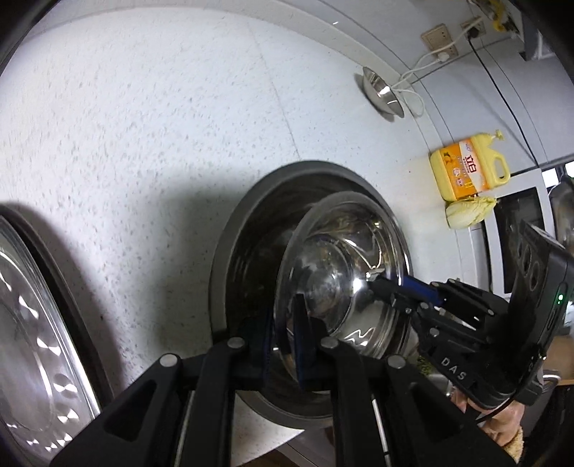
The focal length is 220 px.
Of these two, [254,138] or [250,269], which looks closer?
[250,269]

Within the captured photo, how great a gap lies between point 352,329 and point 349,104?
1.013 ft

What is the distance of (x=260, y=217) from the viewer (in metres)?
0.109

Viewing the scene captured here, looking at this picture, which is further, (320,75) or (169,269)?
(320,75)

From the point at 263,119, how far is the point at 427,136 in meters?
0.582

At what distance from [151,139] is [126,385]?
0.549 ft

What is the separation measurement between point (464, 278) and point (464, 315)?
1.756 ft

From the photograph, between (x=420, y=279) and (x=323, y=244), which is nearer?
(x=323, y=244)

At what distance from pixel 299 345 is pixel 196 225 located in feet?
0.329

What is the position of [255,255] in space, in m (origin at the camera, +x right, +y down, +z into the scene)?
(-0.016, 0.007, 0.116)

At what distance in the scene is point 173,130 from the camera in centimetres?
13.5

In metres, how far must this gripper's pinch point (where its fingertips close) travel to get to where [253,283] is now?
0.026

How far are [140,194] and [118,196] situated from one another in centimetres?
1.6

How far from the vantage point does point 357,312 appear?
166mm

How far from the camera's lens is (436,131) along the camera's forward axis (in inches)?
18.70

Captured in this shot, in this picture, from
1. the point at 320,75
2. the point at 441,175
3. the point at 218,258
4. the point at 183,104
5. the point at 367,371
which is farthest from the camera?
the point at 441,175

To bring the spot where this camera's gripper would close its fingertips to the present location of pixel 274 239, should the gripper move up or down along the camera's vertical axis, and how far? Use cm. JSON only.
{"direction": "up", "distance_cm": 3.6}

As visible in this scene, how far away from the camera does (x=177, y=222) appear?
13.0 cm

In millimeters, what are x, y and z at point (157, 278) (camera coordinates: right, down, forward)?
(-78, 22, 117)

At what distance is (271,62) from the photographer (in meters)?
0.209

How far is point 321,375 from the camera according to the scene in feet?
0.212

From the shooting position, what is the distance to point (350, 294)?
0.164 metres

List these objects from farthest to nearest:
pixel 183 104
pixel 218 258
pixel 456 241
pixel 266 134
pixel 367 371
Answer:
pixel 456 241, pixel 266 134, pixel 183 104, pixel 218 258, pixel 367 371

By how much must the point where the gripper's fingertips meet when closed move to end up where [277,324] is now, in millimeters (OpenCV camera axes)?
(-4, 4, -31)

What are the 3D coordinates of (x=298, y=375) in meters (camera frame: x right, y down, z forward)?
(0.004, 0.046, 0.066)

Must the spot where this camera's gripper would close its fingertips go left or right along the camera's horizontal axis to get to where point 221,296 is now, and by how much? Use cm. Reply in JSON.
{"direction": "left", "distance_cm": 2.6}

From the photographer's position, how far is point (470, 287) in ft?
0.494
